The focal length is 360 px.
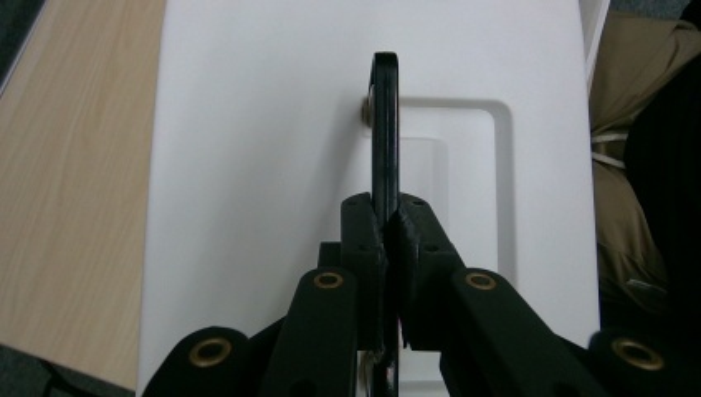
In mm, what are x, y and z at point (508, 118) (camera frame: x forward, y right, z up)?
(179, 79, 40)

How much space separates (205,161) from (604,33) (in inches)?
20.35

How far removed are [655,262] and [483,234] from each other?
339 millimetres

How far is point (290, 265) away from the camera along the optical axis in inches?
6.41

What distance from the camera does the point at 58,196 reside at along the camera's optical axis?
36.8 centimetres

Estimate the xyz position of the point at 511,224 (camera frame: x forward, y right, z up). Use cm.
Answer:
(17.6, 7.9, -1.2)

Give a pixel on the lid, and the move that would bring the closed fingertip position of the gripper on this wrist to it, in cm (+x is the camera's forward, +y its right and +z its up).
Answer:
(257, 166), offset (5.1, -5.2, 2.2)

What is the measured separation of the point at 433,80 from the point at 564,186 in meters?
0.084

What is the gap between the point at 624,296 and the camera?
1.358ft

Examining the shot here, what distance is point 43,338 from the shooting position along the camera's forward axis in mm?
343

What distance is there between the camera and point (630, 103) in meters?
0.438

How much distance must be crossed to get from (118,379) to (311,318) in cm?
37.5

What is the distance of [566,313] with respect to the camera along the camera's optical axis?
0.569 feet

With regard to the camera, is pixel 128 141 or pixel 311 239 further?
pixel 128 141

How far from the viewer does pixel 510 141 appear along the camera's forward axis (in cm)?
17.8

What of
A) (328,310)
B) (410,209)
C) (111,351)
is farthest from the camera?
(111,351)

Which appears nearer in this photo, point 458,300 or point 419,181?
point 458,300

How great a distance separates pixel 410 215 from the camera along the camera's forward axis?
9.5 cm
